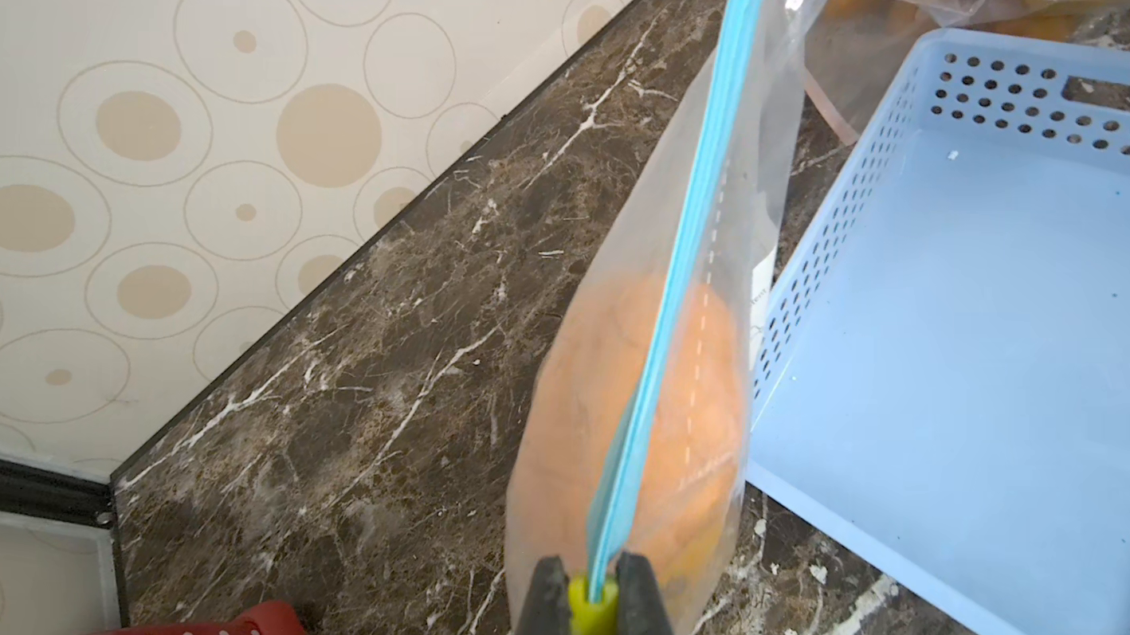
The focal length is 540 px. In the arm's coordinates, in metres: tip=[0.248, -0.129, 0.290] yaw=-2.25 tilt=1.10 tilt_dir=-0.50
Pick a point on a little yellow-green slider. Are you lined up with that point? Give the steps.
Little yellow-green slider: at (589, 629)
Where the gripper would land if lowered vertically: (591, 581)
Error right in the picture ≈ 0.003 m
Error up in the picture ≈ -0.007 m
Picture right, in the arm's axes = (cos(yaw), sin(yaw)) = (cos(-2.25), sin(-2.25)) = (-0.628, -0.778)
Picture up, in the arm's axes = (-sin(yaw), cos(yaw)) = (0.778, -0.628)
Move = error right · picture right + error up · picture up = 0.003 · (-0.628, -0.778) + (-0.007) · (0.778, -0.628) = (-0.007, 0.002) m
Goal = tip + move = (0.248, -0.129) + (-0.007, 0.002) = (0.241, -0.127) m
Length of the move = √((-0.007)² + 0.002²) = 0.007 m
Lined up (within 0.02 m)? 0.007 < 0.02, so yes
